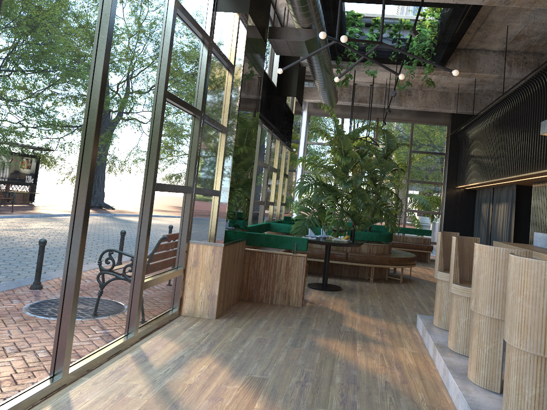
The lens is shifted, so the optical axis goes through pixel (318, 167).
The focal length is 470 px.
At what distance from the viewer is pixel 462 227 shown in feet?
41.3

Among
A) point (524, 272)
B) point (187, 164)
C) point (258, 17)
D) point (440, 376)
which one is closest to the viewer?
point (524, 272)

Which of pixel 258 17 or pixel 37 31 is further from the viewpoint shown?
pixel 258 17

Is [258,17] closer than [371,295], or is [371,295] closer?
[258,17]

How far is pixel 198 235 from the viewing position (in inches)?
197

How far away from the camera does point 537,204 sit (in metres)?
8.28

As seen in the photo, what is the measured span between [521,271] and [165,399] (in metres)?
2.26

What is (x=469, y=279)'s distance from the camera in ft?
14.4

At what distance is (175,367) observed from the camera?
349 centimetres

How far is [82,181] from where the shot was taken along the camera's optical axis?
3064 mm

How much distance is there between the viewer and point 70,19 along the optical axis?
2.83 meters

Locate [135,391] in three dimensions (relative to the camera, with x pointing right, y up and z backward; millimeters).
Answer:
(-1168, -1431, -3028)

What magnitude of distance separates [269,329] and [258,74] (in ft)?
9.89

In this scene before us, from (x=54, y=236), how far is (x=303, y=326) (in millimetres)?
2836

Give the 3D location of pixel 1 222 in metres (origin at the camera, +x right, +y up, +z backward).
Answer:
(-1.62, -0.29, -2.42)

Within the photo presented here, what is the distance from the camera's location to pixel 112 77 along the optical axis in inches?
132

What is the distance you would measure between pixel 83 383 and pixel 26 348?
0.54 m

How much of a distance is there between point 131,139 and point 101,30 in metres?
0.89

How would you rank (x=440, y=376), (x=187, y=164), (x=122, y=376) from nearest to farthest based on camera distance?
(x=122, y=376)
(x=440, y=376)
(x=187, y=164)

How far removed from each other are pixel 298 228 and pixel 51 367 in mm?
5852

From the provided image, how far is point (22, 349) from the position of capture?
8.75 feet

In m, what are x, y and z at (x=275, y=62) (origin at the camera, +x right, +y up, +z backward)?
(-0.78, 1.89, -8.57)

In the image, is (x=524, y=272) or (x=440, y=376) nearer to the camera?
(x=524, y=272)
